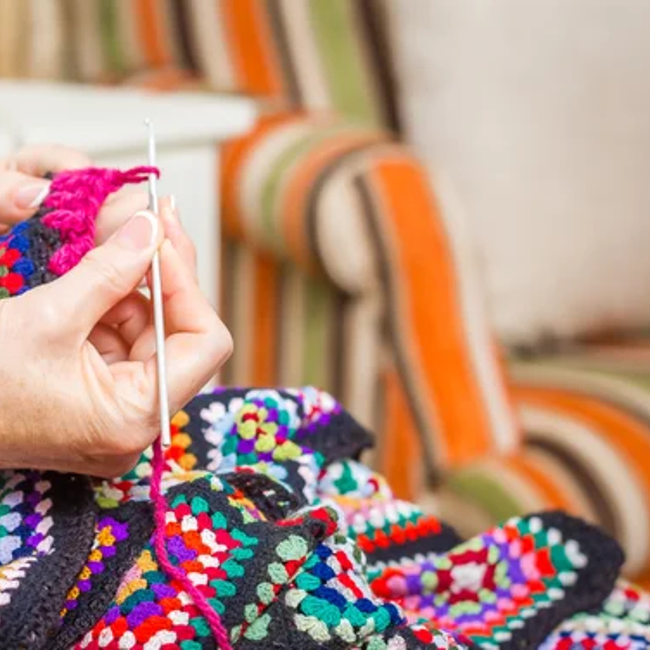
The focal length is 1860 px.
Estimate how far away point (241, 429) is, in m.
0.874
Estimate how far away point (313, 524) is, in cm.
76.9
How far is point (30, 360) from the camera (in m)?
0.750
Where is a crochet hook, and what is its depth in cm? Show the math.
Location: (159, 301)
Edges: (149, 118), (166, 446)
Apparent size = √((166 − 149)² + (446 − 118)²) = 328 px
Physical size ≈ 13.5 cm
Depth = focal length × physical size / apparent size = 1860 × 13.5 / 328 = 76.6 cm
